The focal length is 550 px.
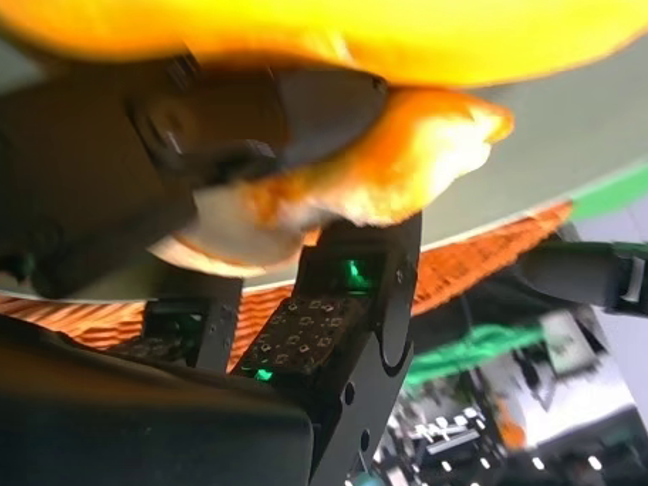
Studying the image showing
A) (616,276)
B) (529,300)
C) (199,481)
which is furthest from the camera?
(529,300)

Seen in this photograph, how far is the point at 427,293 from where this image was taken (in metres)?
0.411

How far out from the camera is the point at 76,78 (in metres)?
0.072

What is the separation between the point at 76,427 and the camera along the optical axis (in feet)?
0.173

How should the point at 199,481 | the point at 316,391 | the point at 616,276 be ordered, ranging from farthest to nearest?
the point at 616,276
the point at 316,391
the point at 199,481

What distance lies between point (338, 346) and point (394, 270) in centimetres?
2.3

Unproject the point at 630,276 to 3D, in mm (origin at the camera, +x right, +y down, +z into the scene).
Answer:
(116, 13, 209)

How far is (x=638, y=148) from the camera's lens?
0.602ft

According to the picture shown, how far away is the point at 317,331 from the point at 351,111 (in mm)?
42

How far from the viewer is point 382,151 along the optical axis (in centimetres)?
9.8

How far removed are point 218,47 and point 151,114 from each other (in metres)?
0.014

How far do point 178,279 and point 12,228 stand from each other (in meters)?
0.064

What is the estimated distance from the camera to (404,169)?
3.89 inches

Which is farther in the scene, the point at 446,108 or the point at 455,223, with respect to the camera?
the point at 455,223

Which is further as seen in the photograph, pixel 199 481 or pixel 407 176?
pixel 407 176

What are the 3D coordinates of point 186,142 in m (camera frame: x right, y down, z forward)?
(-0.019, -0.014, 0.077)

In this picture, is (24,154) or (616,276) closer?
(24,154)

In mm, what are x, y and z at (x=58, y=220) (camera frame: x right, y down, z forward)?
(-34, -3, 70)

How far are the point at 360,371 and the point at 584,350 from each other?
1007 mm

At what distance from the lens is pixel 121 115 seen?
75mm

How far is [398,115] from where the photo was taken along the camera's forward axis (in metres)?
0.097

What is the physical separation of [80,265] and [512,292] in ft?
3.223

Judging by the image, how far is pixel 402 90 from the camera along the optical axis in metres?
0.097
